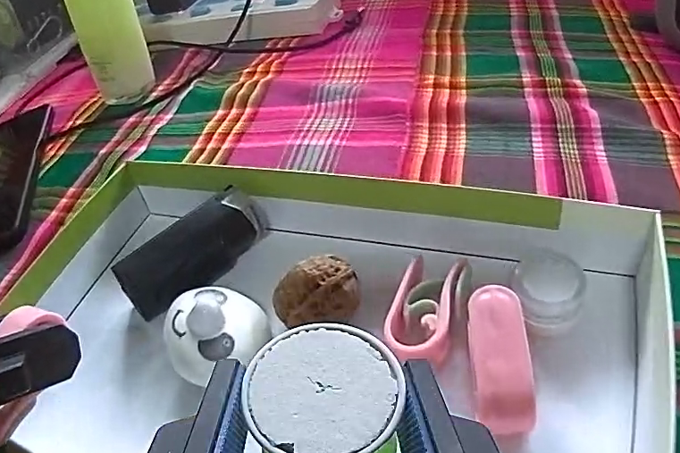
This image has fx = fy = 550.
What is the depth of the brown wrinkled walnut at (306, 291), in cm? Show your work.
Actual span ≈ 3.0 cm
Edge pixels: (273, 295), (358, 285)
Apparent span = sqrt((358 - 273)^2 + (295 - 285)^2) = 86 px
Depth = focal length * actual span / apparent span = 550 * 3.0 / 86 = 19.2 cm
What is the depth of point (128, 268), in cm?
21.2
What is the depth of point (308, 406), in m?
0.107
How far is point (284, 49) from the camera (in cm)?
39.9
